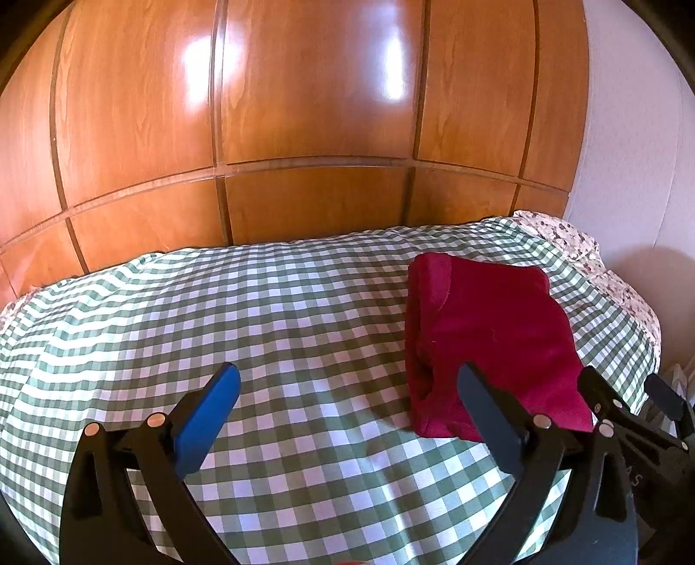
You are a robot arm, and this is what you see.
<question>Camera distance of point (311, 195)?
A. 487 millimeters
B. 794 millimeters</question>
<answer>A. 487 millimeters</answer>
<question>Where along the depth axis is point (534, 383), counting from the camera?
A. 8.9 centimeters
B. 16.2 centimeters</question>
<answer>B. 16.2 centimeters</answer>
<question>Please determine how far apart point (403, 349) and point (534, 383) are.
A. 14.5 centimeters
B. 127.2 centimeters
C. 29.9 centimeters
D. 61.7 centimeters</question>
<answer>A. 14.5 centimeters</answer>
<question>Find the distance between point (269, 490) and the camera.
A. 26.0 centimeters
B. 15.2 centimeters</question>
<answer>B. 15.2 centimeters</answer>
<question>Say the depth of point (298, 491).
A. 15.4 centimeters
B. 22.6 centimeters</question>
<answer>A. 15.4 centimeters</answer>
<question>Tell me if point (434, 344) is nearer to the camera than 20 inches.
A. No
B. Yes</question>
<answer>B. Yes</answer>
